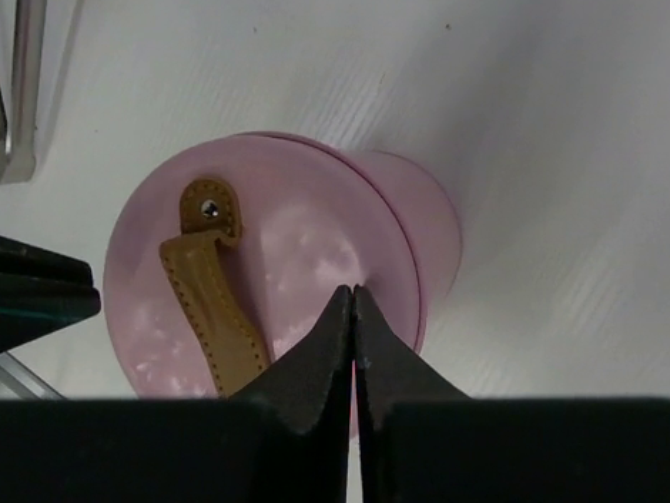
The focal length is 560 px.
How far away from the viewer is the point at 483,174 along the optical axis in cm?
29.8

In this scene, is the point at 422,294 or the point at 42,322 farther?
the point at 422,294

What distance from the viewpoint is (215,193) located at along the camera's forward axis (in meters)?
0.17

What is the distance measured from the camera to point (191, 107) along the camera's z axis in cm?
34.7

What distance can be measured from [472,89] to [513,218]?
7.4cm

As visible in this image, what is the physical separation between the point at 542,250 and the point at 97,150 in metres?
0.29

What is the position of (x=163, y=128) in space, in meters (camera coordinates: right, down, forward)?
(-0.109, -0.078, 0.356)

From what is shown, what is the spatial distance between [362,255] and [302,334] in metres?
0.03

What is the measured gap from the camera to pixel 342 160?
17.1 centimetres

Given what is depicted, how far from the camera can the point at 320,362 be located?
3.74 inches

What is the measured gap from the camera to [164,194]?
0.18m

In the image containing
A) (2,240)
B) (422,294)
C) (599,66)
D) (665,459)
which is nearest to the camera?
(665,459)

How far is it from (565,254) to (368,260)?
0.574 ft

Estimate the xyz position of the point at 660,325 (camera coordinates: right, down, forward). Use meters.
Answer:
(0.168, 0.038, 0.282)

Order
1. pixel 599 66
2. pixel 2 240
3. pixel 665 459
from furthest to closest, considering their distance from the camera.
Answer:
1. pixel 599 66
2. pixel 2 240
3. pixel 665 459

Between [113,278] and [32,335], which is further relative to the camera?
[113,278]

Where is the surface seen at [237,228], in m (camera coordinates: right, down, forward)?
(-0.028, -0.007, 0.164)

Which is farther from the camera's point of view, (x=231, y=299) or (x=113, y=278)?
(x=113, y=278)

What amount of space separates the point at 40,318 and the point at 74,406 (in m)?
0.12

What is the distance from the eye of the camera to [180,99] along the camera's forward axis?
0.35 m

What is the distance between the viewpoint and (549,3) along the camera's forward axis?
276 mm

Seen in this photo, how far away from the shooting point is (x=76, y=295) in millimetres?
156
